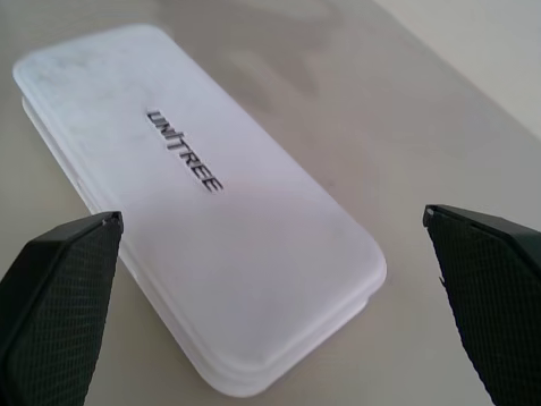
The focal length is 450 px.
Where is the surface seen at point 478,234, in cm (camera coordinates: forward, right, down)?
(8.4, 3.8, 0.6)

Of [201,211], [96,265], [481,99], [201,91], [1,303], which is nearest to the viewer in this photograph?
[1,303]

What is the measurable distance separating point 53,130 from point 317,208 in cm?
11.5

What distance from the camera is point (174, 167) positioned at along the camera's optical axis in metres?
0.178

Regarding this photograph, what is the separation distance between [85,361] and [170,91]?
0.498ft

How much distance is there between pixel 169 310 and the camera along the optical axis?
146 millimetres

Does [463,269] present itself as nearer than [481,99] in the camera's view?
Yes

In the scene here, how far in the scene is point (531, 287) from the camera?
7.0 centimetres

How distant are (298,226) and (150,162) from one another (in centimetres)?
6.4

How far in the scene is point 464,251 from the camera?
0.293 feet

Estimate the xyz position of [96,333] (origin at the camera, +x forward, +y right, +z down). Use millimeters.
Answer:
(84, -33, 25)

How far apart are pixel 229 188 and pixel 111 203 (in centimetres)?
4.5

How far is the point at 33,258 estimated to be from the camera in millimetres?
70

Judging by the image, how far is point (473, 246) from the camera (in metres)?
0.086

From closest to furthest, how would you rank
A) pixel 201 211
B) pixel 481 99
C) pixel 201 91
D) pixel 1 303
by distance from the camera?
pixel 1 303, pixel 201 211, pixel 201 91, pixel 481 99

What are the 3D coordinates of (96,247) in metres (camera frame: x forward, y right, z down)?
(0.085, -0.034, 0.009)

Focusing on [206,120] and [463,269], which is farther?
[206,120]

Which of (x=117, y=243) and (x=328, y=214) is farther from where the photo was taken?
(x=328, y=214)

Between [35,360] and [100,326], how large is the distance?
0.084 feet

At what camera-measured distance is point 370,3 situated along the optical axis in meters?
0.366

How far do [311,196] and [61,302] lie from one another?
124 mm

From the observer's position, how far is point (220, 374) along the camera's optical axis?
14.6cm

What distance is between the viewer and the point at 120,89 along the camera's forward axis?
20.0cm
